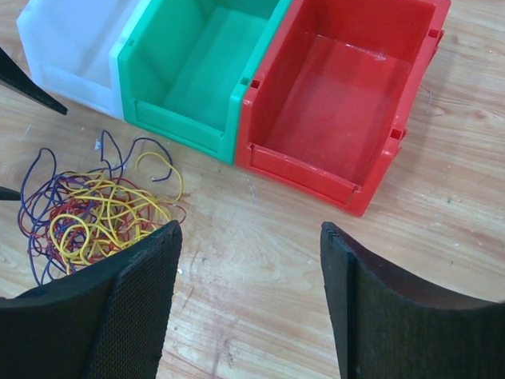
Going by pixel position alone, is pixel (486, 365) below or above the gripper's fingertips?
below
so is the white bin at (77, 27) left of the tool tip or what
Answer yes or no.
yes
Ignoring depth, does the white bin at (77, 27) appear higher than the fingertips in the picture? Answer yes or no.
yes
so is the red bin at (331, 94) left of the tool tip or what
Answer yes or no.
no
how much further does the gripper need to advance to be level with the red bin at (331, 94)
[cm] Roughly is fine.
21cm
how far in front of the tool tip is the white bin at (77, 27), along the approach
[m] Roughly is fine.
0.29m
